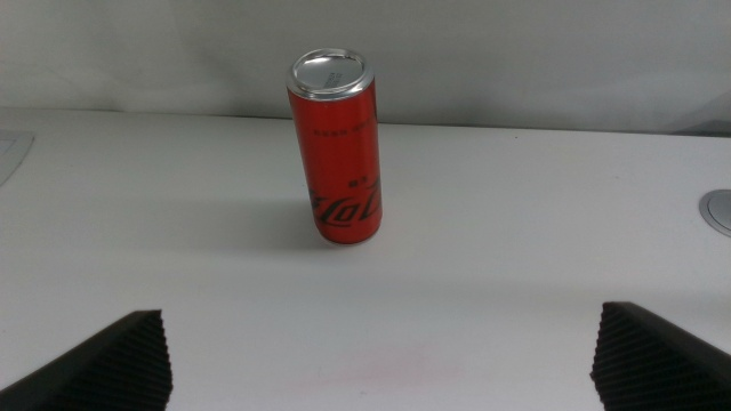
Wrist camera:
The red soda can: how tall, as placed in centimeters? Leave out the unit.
14.7
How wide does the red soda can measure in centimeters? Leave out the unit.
5.4
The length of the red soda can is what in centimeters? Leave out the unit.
15.3
